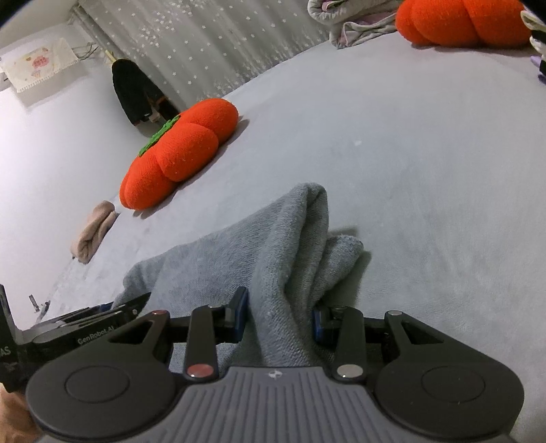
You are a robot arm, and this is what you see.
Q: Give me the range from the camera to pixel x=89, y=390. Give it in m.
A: 0.039 metres
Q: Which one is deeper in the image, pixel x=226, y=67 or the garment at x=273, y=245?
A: pixel x=226, y=67
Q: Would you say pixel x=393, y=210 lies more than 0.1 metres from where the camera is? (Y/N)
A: Y
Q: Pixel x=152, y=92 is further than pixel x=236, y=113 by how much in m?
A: 1.538 metres
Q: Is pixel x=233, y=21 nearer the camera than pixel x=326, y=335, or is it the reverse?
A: pixel x=326, y=335
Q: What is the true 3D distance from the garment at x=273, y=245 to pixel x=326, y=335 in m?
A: 0.054 metres
